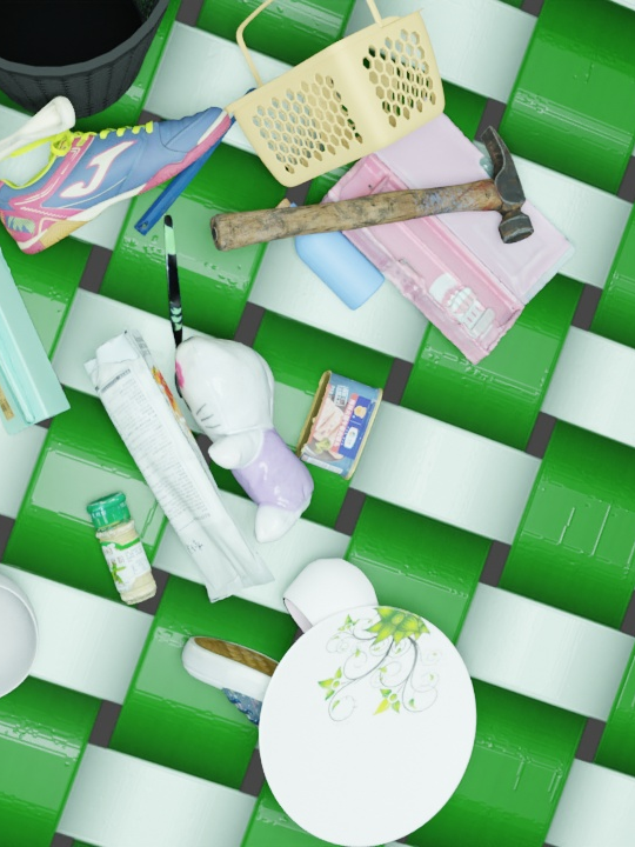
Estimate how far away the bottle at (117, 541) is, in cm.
108.8
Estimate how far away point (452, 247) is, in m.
1.08
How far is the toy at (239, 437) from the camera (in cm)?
104.8
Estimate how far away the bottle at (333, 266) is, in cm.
109.6
